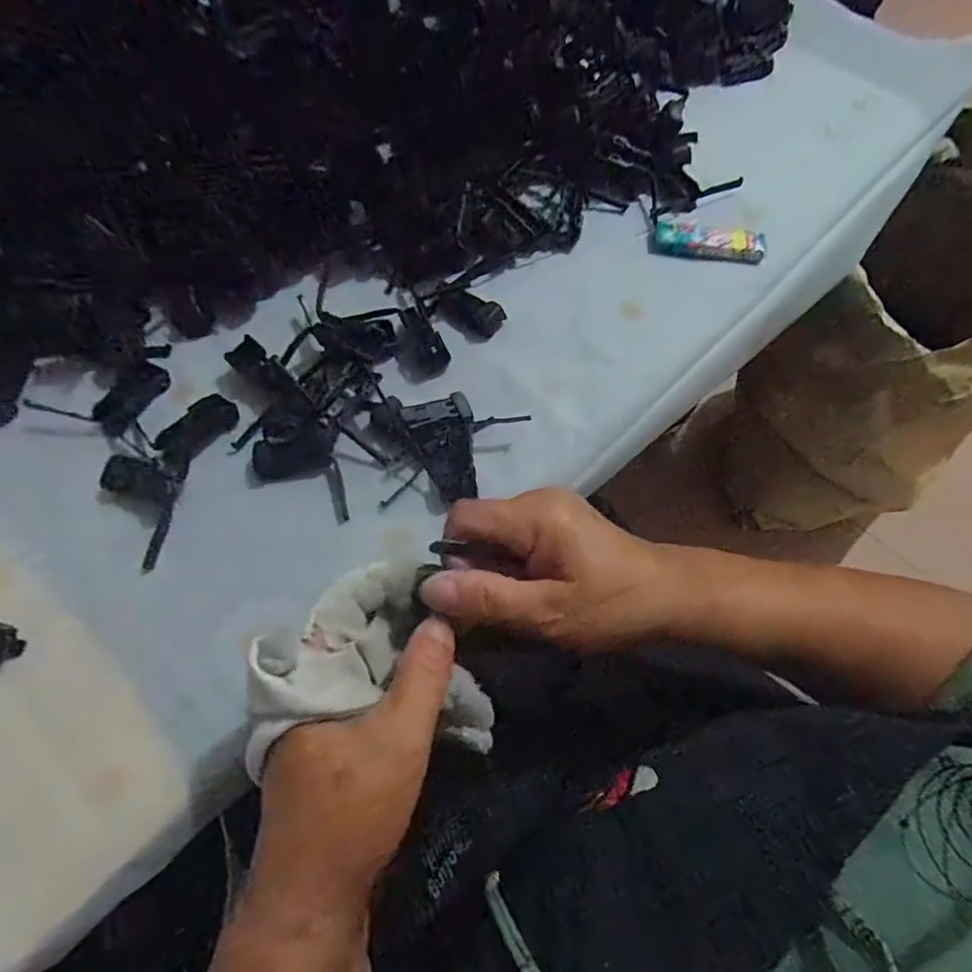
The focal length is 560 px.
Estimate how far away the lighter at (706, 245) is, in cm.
40.9
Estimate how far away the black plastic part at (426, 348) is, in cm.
36.2
